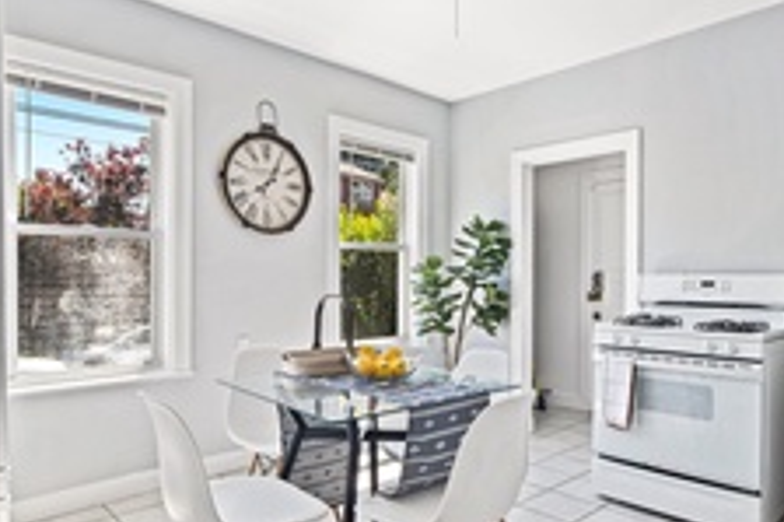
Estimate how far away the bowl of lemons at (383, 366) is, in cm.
234.0
